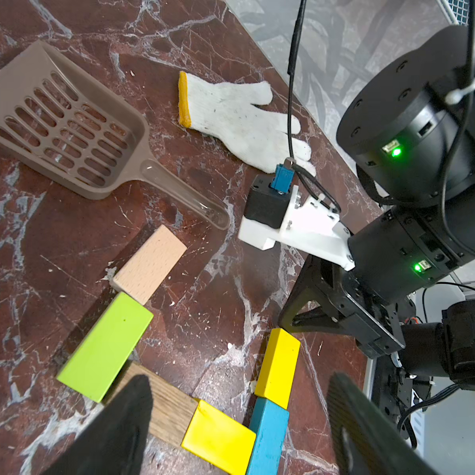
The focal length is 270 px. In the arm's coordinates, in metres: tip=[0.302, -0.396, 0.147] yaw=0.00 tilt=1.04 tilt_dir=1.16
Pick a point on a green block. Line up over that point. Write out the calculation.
Green block: at (89, 371)
Where the gripper would land: (137, 378)
Offset right in the image ≈ -0.034 m
Offset up in the image ≈ 0.005 m
Image right, in the arm's axes = (cos(yaw), sin(yaw)) = (cos(0.00), sin(0.00)) = (1.000, 0.000)
Image up, in the arm's axes = (-sin(yaw), cos(yaw)) = (0.000, 1.000)
Move = offset right · image right + offset up · image up = -0.034 · (1.000, 0.000) + 0.005 · (0.000, 1.000) = (-0.034, 0.005) m
Target = tip + move = (0.302, -0.396) + (-0.034, 0.005) = (0.268, -0.391) m
Distance to move = √((-0.034)² + 0.005²) = 0.034 m
Lined up to begin with (within 0.02 m)? 0.034 ≥ 0.02, so no
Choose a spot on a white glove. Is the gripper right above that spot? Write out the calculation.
White glove: at (216, 109)
Where the gripper would land: (137, 378)
Offset right in the image ≈ 0.045 m
Offset up in the image ≈ 0.269 m
Image right, in the arm's axes = (cos(yaw), sin(yaw)) = (cos(0.00), sin(0.00)) = (1.000, 0.000)
Image up, in the arm's axes = (-sin(yaw), cos(yaw)) = (0.000, 1.000)
Move = offset right · image right + offset up · image up = 0.045 · (1.000, 0.000) + 0.269 · (0.000, 1.000) = (0.045, 0.269) m
Target = tip + move = (0.302, -0.396) + (0.045, 0.269) = (0.347, -0.127) m
Distance to move = √(0.045² + 0.269²) = 0.273 m
Lined up (within 0.02 m)? 0.273 ≥ 0.02, so no
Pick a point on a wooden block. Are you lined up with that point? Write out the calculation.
Wooden block: at (145, 271)
Where the gripper would land: (137, 378)
Offset right in the image ≈ -0.010 m (measured parallel to the ground, though from here the point appears right of the landing spot)
Offset up in the image ≈ 0.071 m
Image right, in the arm's axes = (cos(yaw), sin(yaw)) = (cos(0.00), sin(0.00)) = (1.000, 0.000)
Image up, in the arm's axes = (-sin(yaw), cos(yaw)) = (0.000, 1.000)
Move = offset right · image right + offset up · image up = -0.010 · (1.000, 0.000) + 0.071 · (0.000, 1.000) = (-0.010, 0.071) m
Target = tip + move = (0.302, -0.396) + (-0.010, 0.071) = (0.292, -0.325) m
Distance to move = √((-0.010)² + 0.071²) = 0.072 m
Lined up (within 0.02 m)? 0.072 ≥ 0.02, so no
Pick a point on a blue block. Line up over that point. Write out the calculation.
Blue block: at (269, 421)
Where the gripper would land: (137, 378)
Offset right in the image ≈ 0.114 m
Offset up in the image ≈ -0.032 m
Image right, in the arm's axes = (cos(yaw), sin(yaw)) = (cos(0.00), sin(0.00)) = (1.000, 0.000)
Image up, in the arm's axes = (-sin(yaw), cos(yaw)) = (0.000, 1.000)
Move = offset right · image right + offset up · image up = 0.114 · (1.000, 0.000) + (-0.032) · (0.000, 1.000) = (0.114, -0.032) m
Target = tip + move = (0.302, -0.396) + (0.114, -0.032) = (0.416, -0.428) m
Distance to move = √(0.114² + (-0.032)²) = 0.118 m
Lined up to begin with (within 0.02 m)? 0.118 ≥ 0.02, so no
